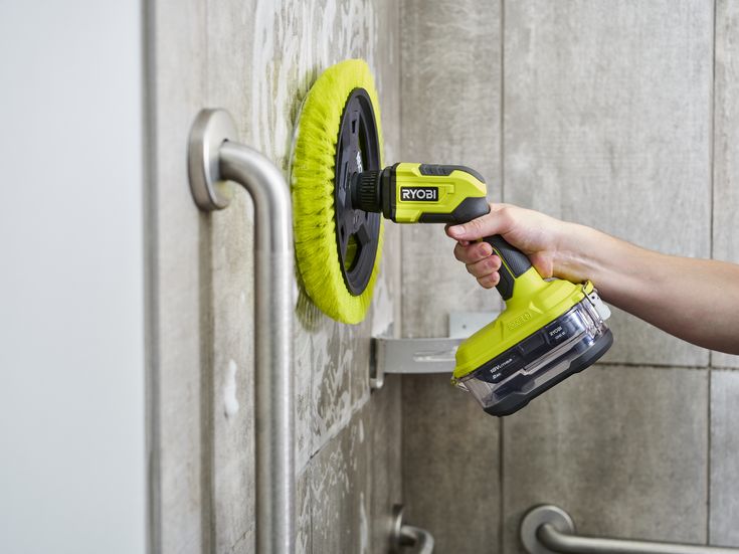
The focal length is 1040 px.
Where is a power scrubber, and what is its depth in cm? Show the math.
Position in the image: (423, 196)
Edges: (297, 130), (565, 377)
Size in the image = sqrt((565 - 297)**2 + (377 - 130)**2) = 364 px
Actual size ~ 33.8 cm
Depth = focal length * actual size / size in the image = 1040 * 33.8 / 364 = 96.6 cm
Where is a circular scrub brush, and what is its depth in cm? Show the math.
Position in the image: (329, 196)
Edges: (335, 319), (339, 63)
Size in the image = sqrt((339 - 335)**2 + (319 - 63)**2) = 256 px
Actual size ~ 23.0 cm
Depth = focal length * actual size / size in the image = 1040 * 23.0 / 256 = 93.4 cm
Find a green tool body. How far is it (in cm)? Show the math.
Position in the image: (531, 300)
Edges: (396, 165), (563, 378)
Size in the image = sqrt((563 - 396)**2 + (378 - 165)**2) = 271 px
Actual size ~ 25.2 cm
Depth = focal length * actual size / size in the image = 1040 * 25.2 / 271 = 96.7 cm
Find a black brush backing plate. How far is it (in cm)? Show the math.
Position in the image: (346, 215)
Edges: (356, 88), (356, 296)
Size in the image = 296 - 88 = 208 px
Actual size ~ 20.3 cm
Depth = focal length * actual size / size in the image = 1040 * 20.3 / 208 = 101.5 cm
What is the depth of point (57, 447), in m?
0.677
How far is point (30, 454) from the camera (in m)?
0.677
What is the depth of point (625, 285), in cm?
115.5
